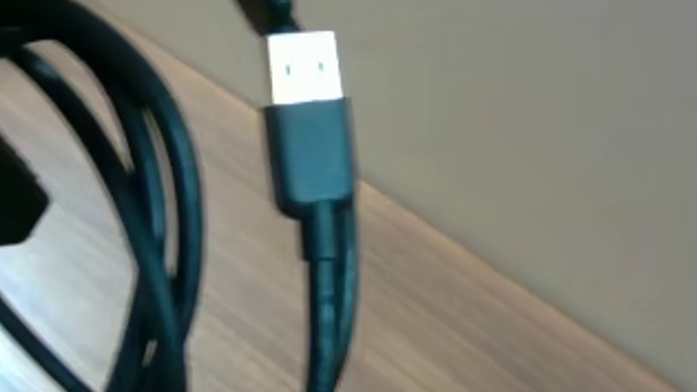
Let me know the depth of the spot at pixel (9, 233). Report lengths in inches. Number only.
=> 6.2
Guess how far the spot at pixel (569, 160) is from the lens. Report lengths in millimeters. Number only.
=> 608
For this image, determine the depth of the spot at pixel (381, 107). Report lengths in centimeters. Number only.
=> 67.4
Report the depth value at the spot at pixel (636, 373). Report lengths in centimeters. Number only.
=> 63.9
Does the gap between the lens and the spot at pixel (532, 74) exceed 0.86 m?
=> No.
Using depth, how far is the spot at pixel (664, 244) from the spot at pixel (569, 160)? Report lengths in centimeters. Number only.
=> 9.3
